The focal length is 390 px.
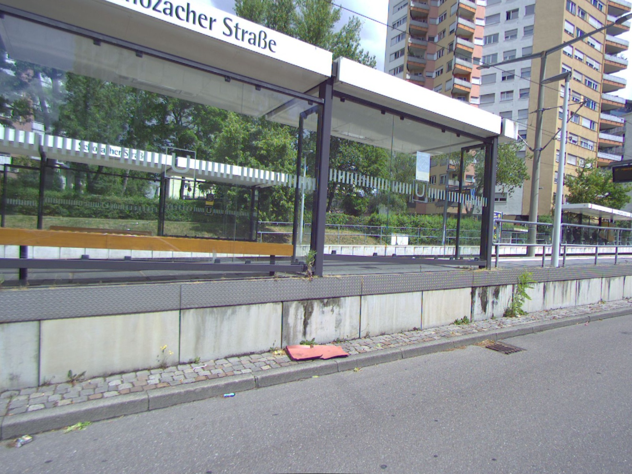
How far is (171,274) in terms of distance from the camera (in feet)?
14.7

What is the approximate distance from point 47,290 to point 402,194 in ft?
160

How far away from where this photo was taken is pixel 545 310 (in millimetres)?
7492

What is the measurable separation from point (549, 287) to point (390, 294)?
4.38 m

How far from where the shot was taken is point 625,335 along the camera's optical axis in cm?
608

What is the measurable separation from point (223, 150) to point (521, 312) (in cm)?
2026

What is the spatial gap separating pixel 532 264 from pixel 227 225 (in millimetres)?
20616

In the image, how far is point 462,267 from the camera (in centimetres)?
667

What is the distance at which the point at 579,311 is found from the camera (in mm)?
7590

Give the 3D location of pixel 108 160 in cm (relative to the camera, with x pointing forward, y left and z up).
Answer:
(1301, 691, 243)

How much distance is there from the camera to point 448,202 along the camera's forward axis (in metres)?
57.2

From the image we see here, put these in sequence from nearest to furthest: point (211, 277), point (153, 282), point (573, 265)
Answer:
point (153, 282) < point (211, 277) < point (573, 265)

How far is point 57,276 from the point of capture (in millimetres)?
3896

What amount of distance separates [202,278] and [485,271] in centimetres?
497

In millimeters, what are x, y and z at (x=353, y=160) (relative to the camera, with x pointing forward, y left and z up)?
(34842, -3327, 6589)

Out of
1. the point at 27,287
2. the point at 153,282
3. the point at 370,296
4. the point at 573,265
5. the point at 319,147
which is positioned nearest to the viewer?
the point at 27,287

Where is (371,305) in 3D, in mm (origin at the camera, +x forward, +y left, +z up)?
(5450, -771, -932)

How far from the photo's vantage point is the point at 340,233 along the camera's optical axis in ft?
98.5

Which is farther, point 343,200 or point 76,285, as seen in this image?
point 343,200

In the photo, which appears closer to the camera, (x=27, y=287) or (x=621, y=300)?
(x=27, y=287)

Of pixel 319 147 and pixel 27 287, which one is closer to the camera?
pixel 27 287

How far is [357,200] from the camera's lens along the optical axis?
4564cm

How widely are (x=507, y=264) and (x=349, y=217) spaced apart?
94.2 ft
